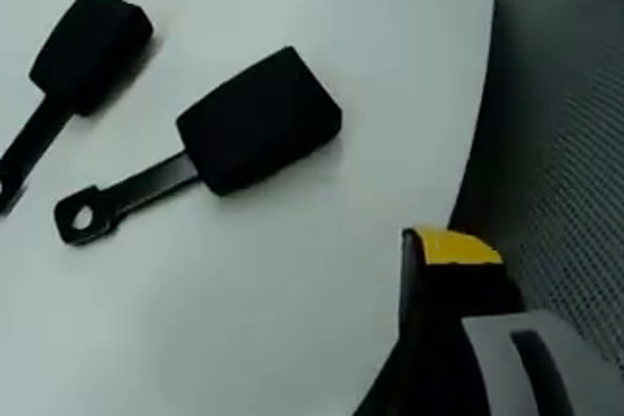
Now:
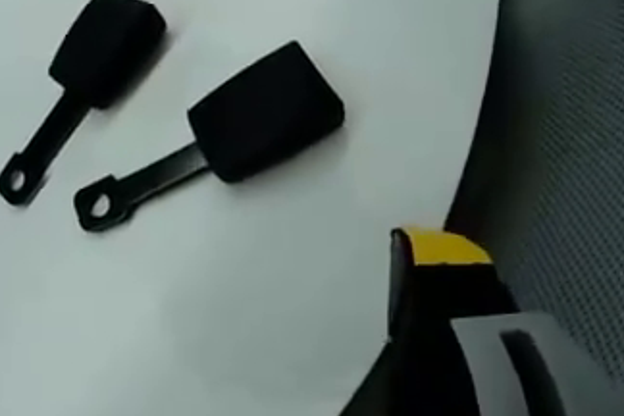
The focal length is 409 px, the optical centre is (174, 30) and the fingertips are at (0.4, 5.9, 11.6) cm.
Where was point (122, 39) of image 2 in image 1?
[107, 43]
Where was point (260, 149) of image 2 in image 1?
[252, 158]
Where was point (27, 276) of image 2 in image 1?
[6, 289]
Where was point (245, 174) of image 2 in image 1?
[236, 185]
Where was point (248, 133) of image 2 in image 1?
[240, 142]
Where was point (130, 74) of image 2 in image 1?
[114, 79]
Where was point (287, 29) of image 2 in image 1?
[279, 36]
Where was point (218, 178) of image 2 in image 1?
[208, 189]
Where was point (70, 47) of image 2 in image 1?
[52, 50]
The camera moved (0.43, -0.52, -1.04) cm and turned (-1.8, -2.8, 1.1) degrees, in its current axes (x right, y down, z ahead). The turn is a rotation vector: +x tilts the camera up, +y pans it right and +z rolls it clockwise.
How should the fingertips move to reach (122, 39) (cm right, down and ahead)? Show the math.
Same point in image 1: (107, 43)
Lens distortion: small
With the camera's turn undone = (107, 43) rotated by (1.8, 2.8, -1.1) degrees = (128, 31)
Disparity in y = 31 - 39 = -8 px, too small to triangulate
Estimated depth ≈ 25.3 cm
Right of the camera = (x - centre x) × depth / focal length = (122 - 174) × 25.3 / 409 = -3.2 cm
Down from the camera = (y - centre y) × depth / focal length = (39 - 30) × 25.3 / 409 = 0.6 cm
Offset = (right, down, depth) - fingertips = (-3.2, 0.6, 25.3) - (0.4, 5.9, 11.6) = (-3.6, -5.3, 13.7) cm
Between the fingers? no
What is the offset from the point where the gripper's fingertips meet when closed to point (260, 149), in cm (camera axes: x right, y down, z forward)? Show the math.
Same point in image 1: (252, 158)
Lens distortion: small
With the camera's turn undone = (252, 158) rotated by (1.8, 2.8, -1.1) degrees = (274, 144)
Disparity in x = 274 - 260 = 14 px
Pixels from centre = 274 - 174 = 100 px
Depth = (focal length × move right - pixels from centre × move ahead) / disparity = (409 × 0.43 - 100 × (-1.04)) / 14 = (175.87 - (-104)) / 14 = 279.87 / 14 = 20.0 cm
Right of the camera ≈ 4.4 cm
Down from the camera ≈ 6.1 cm
Offset = (right, down, depth) - fingertips = (4.4, 6.1, 20.0) - (0.4, 5.9, 11.6) = (4.0, 0.2, 8.4) cm
Between the fingers? no
